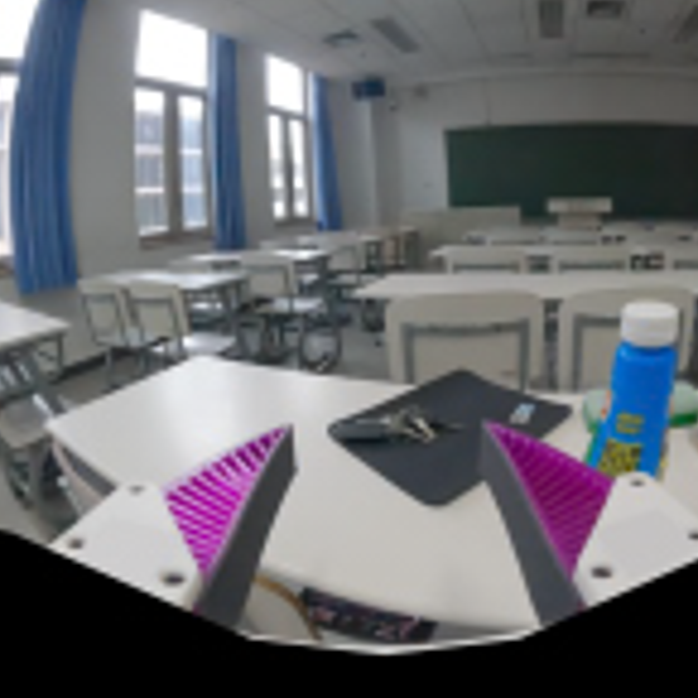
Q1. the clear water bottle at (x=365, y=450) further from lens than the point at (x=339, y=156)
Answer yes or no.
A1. The camera can't see the clear water bottle from here.

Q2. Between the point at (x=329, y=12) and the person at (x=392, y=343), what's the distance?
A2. I don't see any person in this image.

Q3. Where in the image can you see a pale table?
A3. (x=329, y=531)

